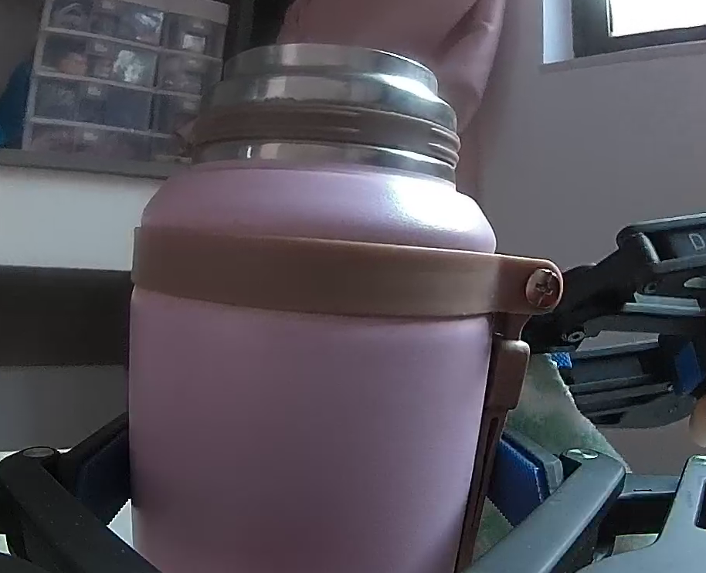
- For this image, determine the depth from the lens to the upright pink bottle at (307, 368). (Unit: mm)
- 80 mm
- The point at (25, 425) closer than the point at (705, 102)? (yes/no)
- No
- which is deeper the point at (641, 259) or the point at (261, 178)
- The point at (641, 259)
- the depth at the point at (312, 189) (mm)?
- 81 mm
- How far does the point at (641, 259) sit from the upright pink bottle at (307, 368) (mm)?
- 103 mm
